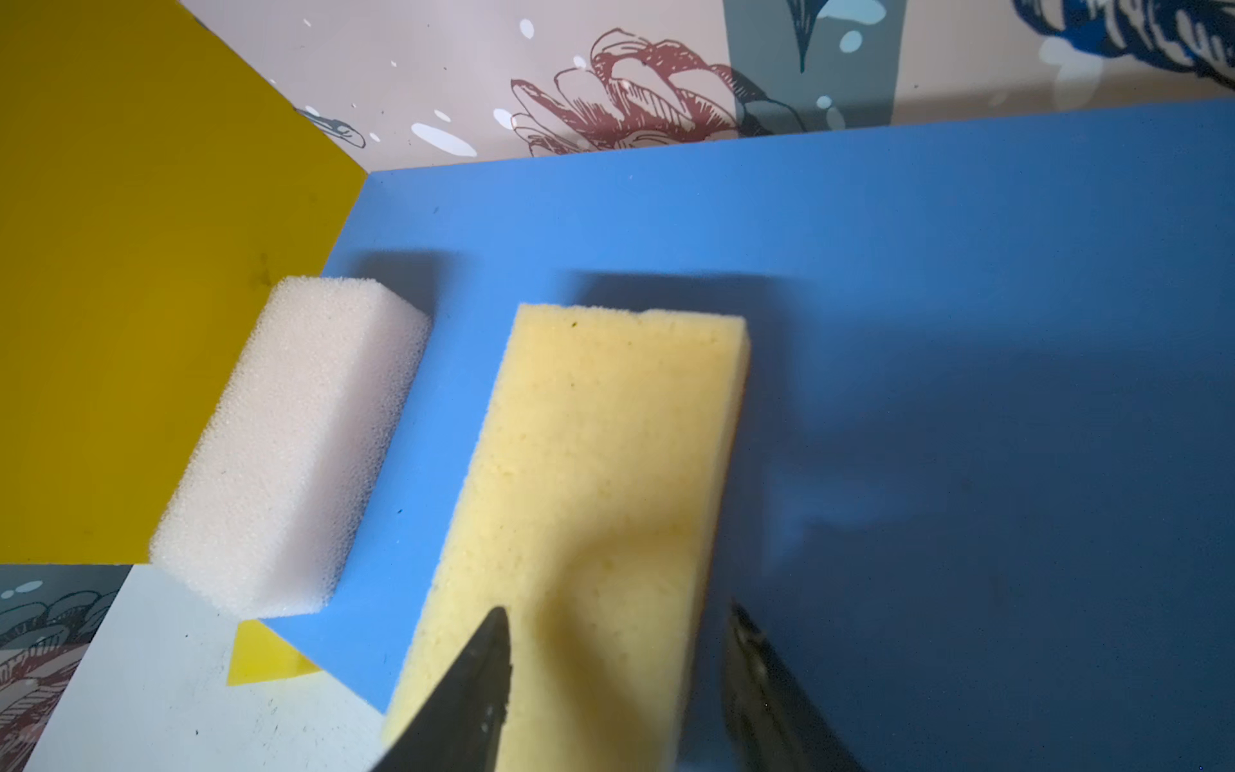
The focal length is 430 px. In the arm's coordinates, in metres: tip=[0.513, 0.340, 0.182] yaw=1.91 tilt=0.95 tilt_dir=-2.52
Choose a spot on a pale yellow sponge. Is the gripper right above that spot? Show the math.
Pale yellow sponge: pixel (588, 469)
Where the gripper would land: (614, 626)
Gap right in the picture ~ -0.006 m
Gap up in the picture ~ 0.033 m
Picture right, in the arm's axes = (cos(yaw), sin(yaw)) = (cos(1.91), sin(1.91)) = (-0.333, 0.943)
Picture up, in the arm's axes = (-sin(yaw), cos(yaw)) = (-0.943, -0.333)
Move = gap right * picture right + gap up * picture up = -0.006 * (-0.333, 0.943) + 0.033 * (-0.943, -0.333) = (-0.029, -0.017) m
Goal = tip + move = (0.513, 0.340) + (-0.029, -0.017) = (0.484, 0.323) m
Distance to move = sqrt((-0.029)**2 + (-0.017)**2) = 0.034 m
Lined up (within 0.02 m)? 0.034 >= 0.02, so no
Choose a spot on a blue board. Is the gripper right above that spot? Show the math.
Blue board: pixel (935, 267)
Where the gripper would land: (614, 626)
Gap right in the picture ~ 0.085 m
Gap up in the picture ~ 0.079 m
Picture right, in the arm's axes = (cos(yaw), sin(yaw)) = (cos(1.91), sin(1.91)) = (-0.333, 0.943)
Picture up, in the arm's axes = (-sin(yaw), cos(yaw)) = (-0.943, -0.333)
Move = gap right * picture right + gap up * picture up = 0.085 * (-0.333, 0.943) + 0.079 * (-0.943, -0.333) = (-0.103, 0.054) m
Goal = tip + move = (0.513, 0.340) + (-0.103, 0.054) = (0.410, 0.394) m
Distance to move = sqrt((-0.103)**2 + 0.054**2) = 0.116 m
Lined up (within 0.02 m)? 0.116 >= 0.02, so no
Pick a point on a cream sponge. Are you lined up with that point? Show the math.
Cream sponge: pixel (292, 441)
Where the gripper would land: (614, 626)
Gap right in the picture ~ -0.117 m
Gap up in the picture ~ 0.052 m
Picture right, in the arm's axes = (cos(yaw), sin(yaw)) = (cos(1.91), sin(1.91)) = (-0.333, 0.943)
Picture up, in the arm's axes = (-sin(yaw), cos(yaw)) = (-0.943, -0.333)
Move = gap right * picture right + gap up * picture up = -0.117 * (-0.333, 0.943) + 0.052 * (-0.943, -0.333) = (-0.010, -0.128) m
Goal = tip + move = (0.513, 0.340) + (-0.010, -0.128) = (0.503, 0.212) m
Distance to move = sqrt((-0.010)**2 + (-0.128)**2) = 0.128 m
Lined up (within 0.02 m)? 0.128 >= 0.02, so no
